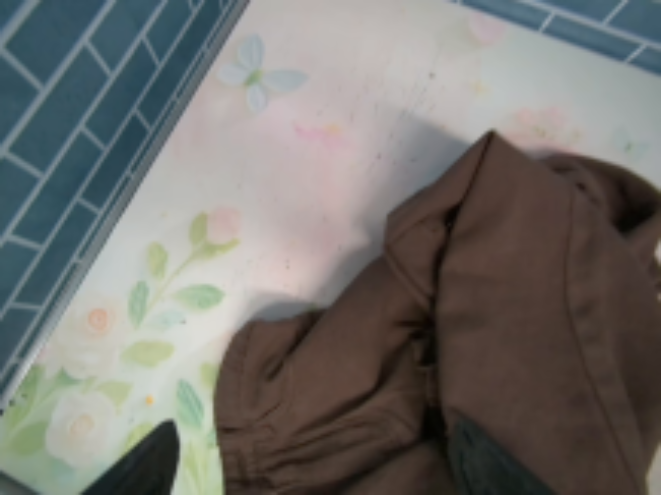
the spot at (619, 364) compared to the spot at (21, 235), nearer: the spot at (619, 364)
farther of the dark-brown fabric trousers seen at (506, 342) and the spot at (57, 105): the spot at (57, 105)
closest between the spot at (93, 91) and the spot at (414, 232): the spot at (414, 232)
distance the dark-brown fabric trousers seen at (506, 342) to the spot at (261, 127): 33 cm
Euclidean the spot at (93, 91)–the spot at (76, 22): 6 cm
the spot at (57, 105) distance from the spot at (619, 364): 54 cm
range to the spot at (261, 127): 35 cm
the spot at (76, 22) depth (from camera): 27 cm
